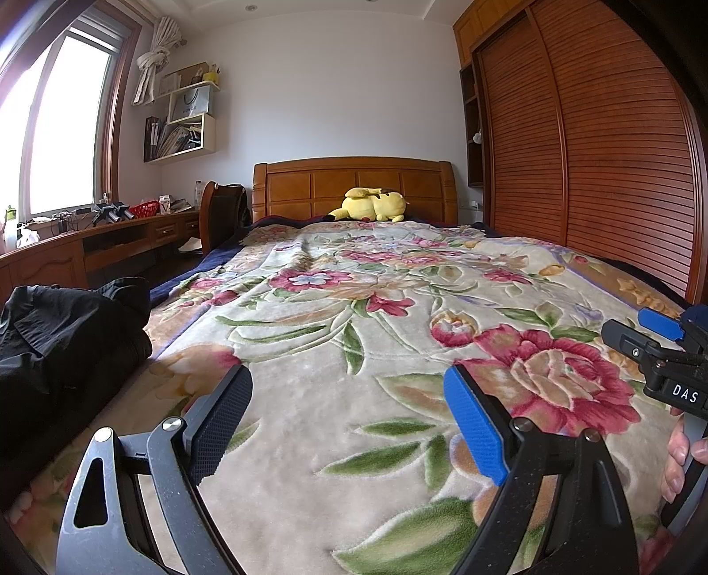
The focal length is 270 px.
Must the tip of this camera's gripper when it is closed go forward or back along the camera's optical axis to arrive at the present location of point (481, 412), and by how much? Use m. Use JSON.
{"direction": "back", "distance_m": 0.053}

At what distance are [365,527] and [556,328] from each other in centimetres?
42.9

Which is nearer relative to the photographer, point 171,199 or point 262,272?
point 262,272

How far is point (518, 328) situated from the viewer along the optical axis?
15.04 inches

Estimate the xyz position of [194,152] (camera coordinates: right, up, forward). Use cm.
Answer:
(-107.4, 101.3, 149.6)

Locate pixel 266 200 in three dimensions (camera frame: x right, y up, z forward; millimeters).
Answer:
(-538, 640, 1674)

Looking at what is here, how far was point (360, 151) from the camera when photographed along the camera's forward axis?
1691mm

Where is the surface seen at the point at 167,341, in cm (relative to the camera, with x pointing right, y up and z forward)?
(-28.5, -7.1, 35.8)

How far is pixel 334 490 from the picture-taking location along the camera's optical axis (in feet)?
0.518

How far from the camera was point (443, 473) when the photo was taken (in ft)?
0.545

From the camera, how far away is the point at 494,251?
89.9 centimetres

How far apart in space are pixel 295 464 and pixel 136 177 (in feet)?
6.763

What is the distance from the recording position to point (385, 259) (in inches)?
33.90

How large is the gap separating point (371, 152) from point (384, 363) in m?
1.754

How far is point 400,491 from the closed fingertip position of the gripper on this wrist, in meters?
0.114

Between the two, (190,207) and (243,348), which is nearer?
(243,348)

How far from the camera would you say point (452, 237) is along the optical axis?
1.312 metres

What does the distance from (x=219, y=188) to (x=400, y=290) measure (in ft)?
3.215

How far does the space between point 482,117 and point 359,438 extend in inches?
71.11

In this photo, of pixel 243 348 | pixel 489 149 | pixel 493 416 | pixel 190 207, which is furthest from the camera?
pixel 190 207

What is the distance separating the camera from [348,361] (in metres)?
0.328

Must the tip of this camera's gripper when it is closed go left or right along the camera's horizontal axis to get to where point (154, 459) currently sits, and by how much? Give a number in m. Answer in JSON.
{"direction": "left", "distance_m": 0.054}

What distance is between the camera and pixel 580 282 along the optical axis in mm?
512

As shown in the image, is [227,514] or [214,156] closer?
[227,514]

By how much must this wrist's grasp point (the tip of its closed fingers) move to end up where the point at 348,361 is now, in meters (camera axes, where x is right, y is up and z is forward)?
(0.001, -0.044, 0.196)

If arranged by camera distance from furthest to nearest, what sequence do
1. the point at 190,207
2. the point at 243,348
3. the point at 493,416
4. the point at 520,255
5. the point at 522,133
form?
1. the point at 190,207
2. the point at 522,133
3. the point at 520,255
4. the point at 243,348
5. the point at 493,416

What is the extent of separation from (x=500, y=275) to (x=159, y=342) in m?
0.758
